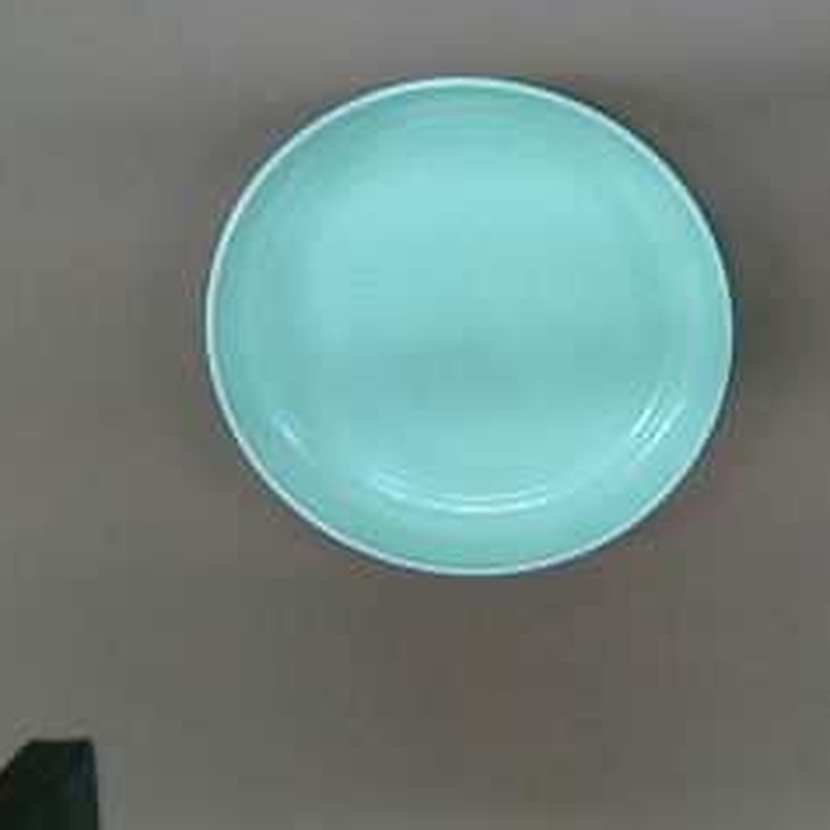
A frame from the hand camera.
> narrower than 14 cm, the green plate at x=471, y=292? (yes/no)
no
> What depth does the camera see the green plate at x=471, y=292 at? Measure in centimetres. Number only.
52.9
